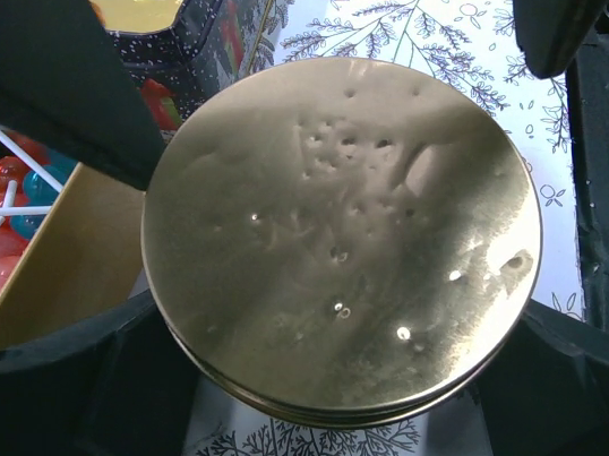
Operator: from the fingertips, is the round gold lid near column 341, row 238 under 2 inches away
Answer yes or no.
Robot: No.
